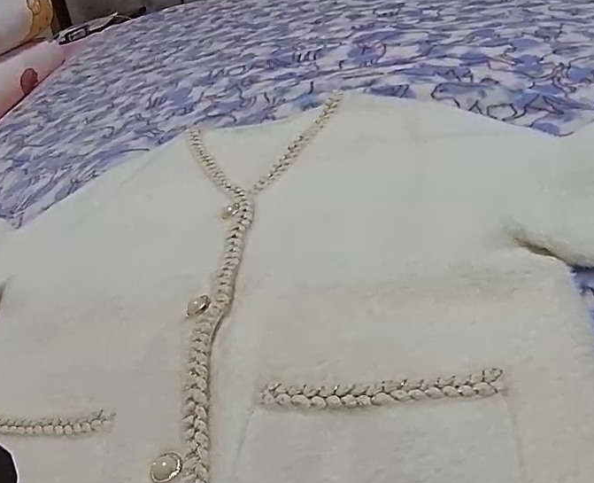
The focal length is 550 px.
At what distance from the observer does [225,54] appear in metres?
1.000

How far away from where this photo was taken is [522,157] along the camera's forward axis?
1.498 feet

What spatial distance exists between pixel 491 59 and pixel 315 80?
9.63 inches

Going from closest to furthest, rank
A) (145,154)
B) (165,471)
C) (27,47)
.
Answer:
(165,471)
(145,154)
(27,47)

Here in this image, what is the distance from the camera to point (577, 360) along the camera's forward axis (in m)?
0.278

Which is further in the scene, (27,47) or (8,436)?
(27,47)

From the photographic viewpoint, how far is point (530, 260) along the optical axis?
362mm

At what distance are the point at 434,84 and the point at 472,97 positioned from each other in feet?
0.180

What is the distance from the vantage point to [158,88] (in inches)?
36.45

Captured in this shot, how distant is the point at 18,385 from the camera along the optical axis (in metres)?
0.392

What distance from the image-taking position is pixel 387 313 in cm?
34.9

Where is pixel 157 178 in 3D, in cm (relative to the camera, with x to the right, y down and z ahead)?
(-15.6, -7.2, 58.6)

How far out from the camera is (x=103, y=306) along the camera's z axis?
43.6cm

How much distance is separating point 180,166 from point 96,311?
21.8 centimetres

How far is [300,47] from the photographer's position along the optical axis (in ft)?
2.947

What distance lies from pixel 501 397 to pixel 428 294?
101 millimetres

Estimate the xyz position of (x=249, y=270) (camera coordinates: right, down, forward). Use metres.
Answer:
(-0.038, 0.022, 0.429)

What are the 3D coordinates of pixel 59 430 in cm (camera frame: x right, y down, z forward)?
(-17.5, 12.2, 34.3)

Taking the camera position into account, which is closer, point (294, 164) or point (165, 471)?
point (165, 471)

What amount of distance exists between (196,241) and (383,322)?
0.205 m

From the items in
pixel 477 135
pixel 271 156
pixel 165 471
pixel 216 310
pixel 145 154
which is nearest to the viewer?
pixel 165 471

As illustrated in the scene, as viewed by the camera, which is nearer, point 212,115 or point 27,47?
point 212,115

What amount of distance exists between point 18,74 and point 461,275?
1.404 metres
